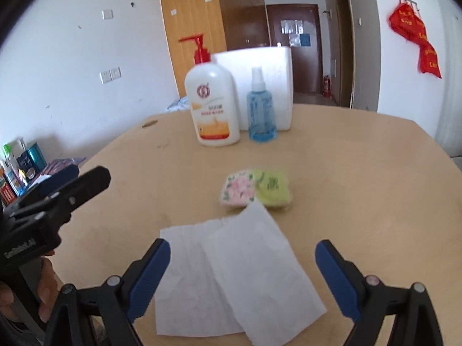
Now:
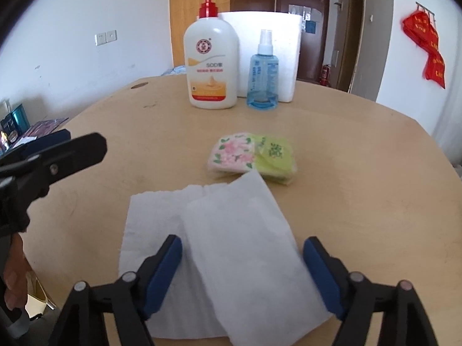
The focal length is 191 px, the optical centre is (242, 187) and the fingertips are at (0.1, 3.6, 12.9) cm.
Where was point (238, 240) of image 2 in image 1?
[246, 260]
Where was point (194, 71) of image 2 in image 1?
[199, 114]
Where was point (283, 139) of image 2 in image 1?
[281, 170]
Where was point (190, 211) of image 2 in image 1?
[210, 240]
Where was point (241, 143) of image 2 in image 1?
[244, 180]
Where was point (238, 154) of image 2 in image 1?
[242, 190]
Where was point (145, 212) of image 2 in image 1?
[174, 243]
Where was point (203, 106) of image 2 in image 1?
[211, 145]
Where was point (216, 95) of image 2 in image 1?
[221, 134]
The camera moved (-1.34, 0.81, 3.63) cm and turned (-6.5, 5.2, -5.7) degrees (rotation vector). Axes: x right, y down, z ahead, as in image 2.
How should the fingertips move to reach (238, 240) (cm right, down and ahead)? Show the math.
Same point in image 1: (246, 260)
Lens distortion: small
With the camera's turn undone = (246, 260) rotated by (6.5, -5.2, 5.7) degrees = (223, 236)
Shift in x = 223 - 238 = -15 px
Pixels from centre = 223 - 242 = -19 px
Depth = (focal length * move right - pixels from centre * move ahead) / shift = (191 * (-1.34) - (-19) * 3.63) / (-15) = (-255.94 - (-68.97)) / (-15) = -186.97 / (-15) = 12.5 cm
Right of the camera = (x - centre x) * depth / focal length = (238 - 242) * 12.5 / 191 = -0.3 cm
Down from the camera = (y - centre y) * depth / focal length = (240 - 187) * 12.5 / 191 = 3.5 cm
From the fingertips = (right, down, depth) - fingertips = (-0.3, 3.5, 12.5) - (0.1, 3.6, 12.9) = (-0.4, -0.1, -0.4) cm
Would the fingertips close on that exact spot? yes
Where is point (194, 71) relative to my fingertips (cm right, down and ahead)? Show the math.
Same point in image 1: (199, 114)
Lens distortion: too large to triangulate
Depth: about 23.5 cm
Right of the camera: about -7.0 cm
Down from the camera: about -17.0 cm
From the fingertips = (right, down, depth) - fingertips = (-7.0, -17.0, 23.5) - (0.1, 3.6, 12.9) = (-7.1, -20.6, 10.6) cm
Would the fingertips close on that exact spot? no
